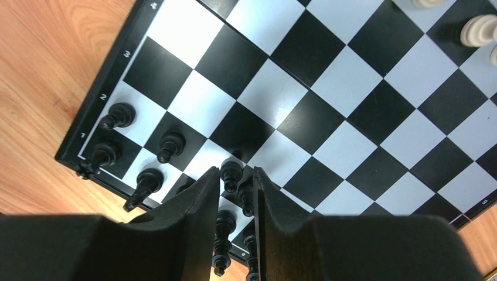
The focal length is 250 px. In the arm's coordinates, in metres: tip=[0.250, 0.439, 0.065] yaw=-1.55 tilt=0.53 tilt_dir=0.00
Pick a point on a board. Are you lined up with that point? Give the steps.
Board: pixel (333, 91)
Going straight down, the gripper lands at: (236, 157)
Offset right in the picture ≈ 0.060 m
Offset up in the picture ≈ 0.045 m
Picture right, in the arm's axes = (cos(yaw), sin(yaw)) = (cos(-1.55), sin(-1.55)) = (0.021, -1.000)
Picture up, in the arm's axes = (-sin(yaw), cos(yaw)) = (1.000, 0.021)
Move = offset right × picture right + offset up × picture up = 0.060 × (0.021, -1.000) + 0.045 × (1.000, 0.021) = (0.046, -0.059) m
Goal = tip + move = (0.250, 0.439) + (0.046, -0.059) = (0.296, 0.380) m
Distance to move = √(0.046² + (-0.059)²) = 0.075 m
Lined up (within 0.02 m)? 0.075 ≥ 0.02, so no
